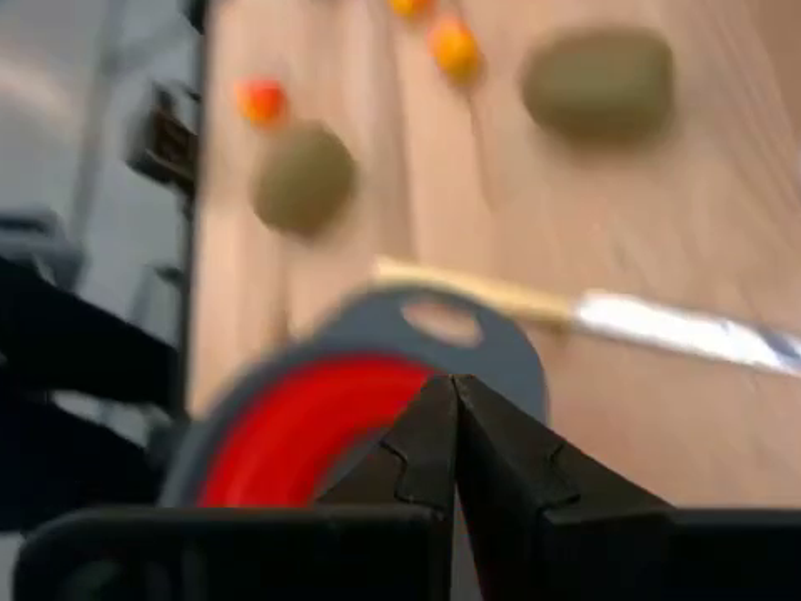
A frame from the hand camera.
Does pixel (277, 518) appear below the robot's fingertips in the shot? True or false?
True.
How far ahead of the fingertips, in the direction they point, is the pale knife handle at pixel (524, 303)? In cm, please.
Roughly 15.6 centimetres.
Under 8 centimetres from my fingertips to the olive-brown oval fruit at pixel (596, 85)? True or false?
False.
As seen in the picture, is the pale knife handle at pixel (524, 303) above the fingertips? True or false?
True.
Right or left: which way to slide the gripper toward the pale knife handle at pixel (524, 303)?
Hmm, right.
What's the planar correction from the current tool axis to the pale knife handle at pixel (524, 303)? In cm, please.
Move 5.3 centimetres right and 3.8 centimetres down.
